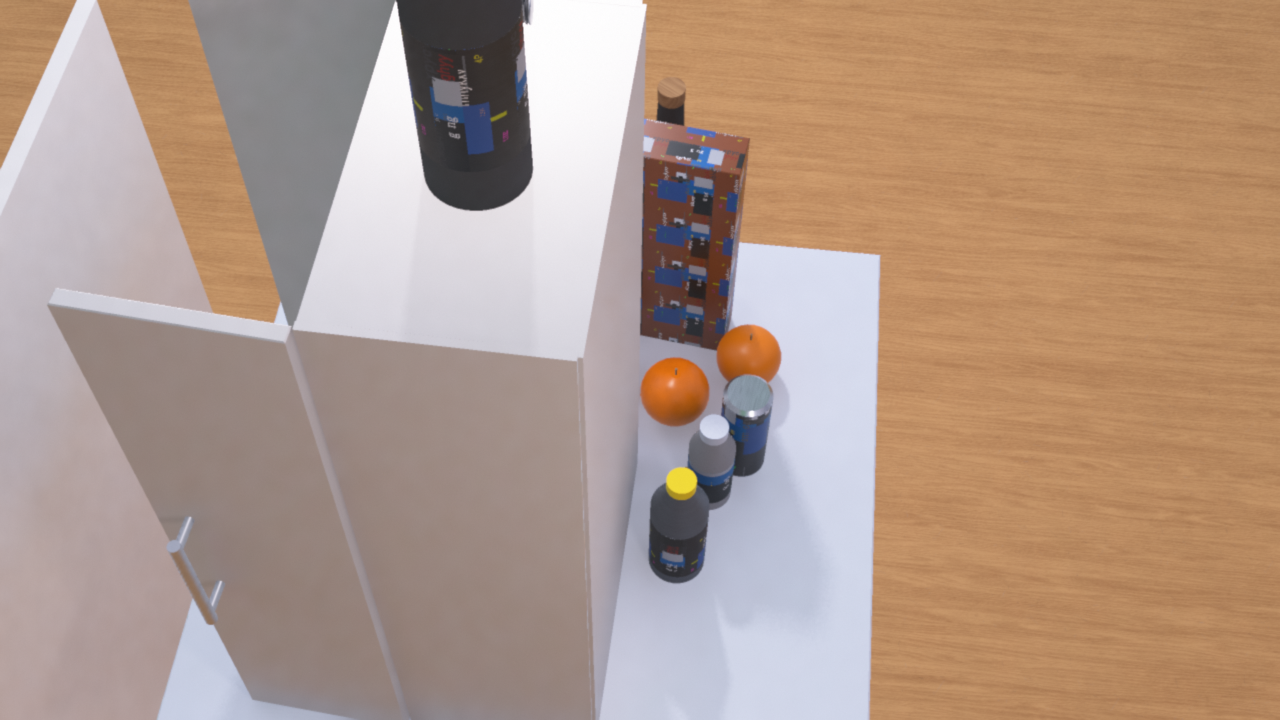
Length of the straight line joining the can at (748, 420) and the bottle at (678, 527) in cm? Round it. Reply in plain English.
I'd say 15 centimetres.

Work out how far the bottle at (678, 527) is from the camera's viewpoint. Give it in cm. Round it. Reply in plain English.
The camera is 154 centimetres from the bottle at (678, 527).

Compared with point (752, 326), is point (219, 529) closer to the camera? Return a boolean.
true

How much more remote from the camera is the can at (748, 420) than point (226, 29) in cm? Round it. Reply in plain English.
About 41 centimetres.

